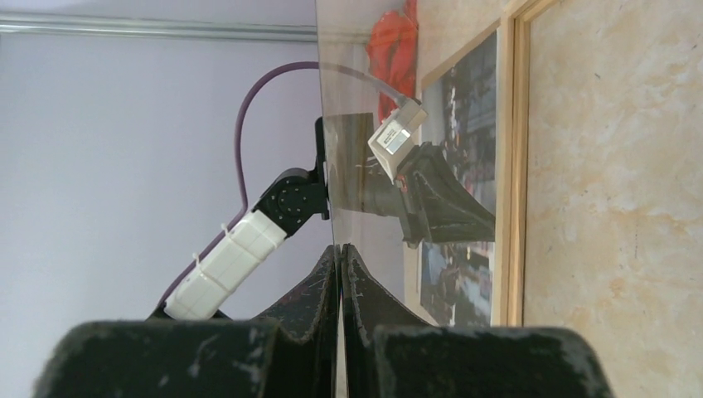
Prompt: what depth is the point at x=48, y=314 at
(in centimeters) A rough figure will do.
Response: Approx. 79cm

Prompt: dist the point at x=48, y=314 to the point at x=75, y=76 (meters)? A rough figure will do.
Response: Approx. 0.54m

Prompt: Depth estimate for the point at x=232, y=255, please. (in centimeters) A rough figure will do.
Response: Approx. 44cm

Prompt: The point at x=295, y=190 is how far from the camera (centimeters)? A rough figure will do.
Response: Approx. 43cm

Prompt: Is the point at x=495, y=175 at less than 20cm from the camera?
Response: No

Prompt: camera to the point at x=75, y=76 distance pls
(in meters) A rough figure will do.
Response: Approx. 0.81m

